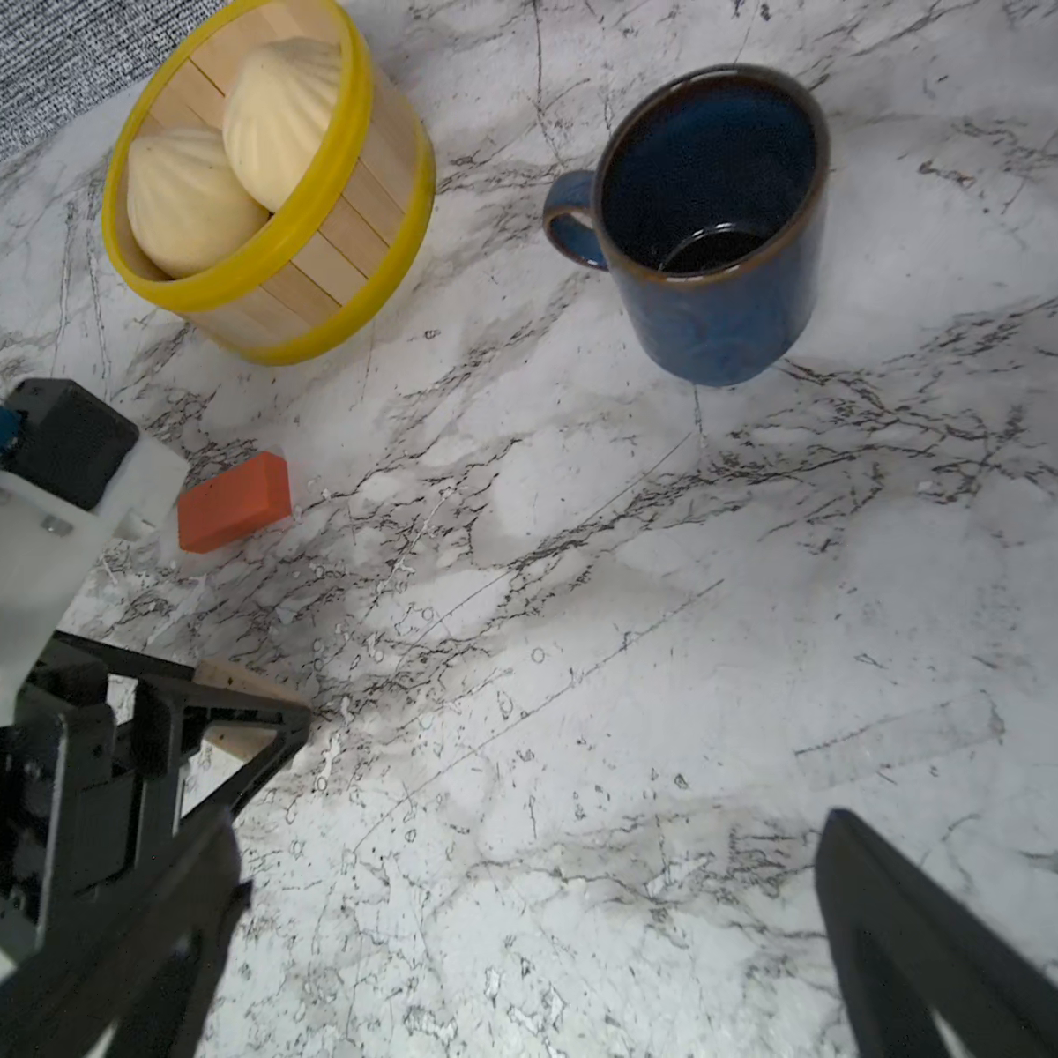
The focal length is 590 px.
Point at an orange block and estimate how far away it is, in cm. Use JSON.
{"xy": [239, 501], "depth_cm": 29.3}
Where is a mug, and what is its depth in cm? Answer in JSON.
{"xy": [697, 207], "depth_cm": 20.8}
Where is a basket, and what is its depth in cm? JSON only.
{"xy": [316, 273], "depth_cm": 27.6}
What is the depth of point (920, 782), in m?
0.178
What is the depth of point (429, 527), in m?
0.264
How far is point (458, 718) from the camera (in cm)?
23.8
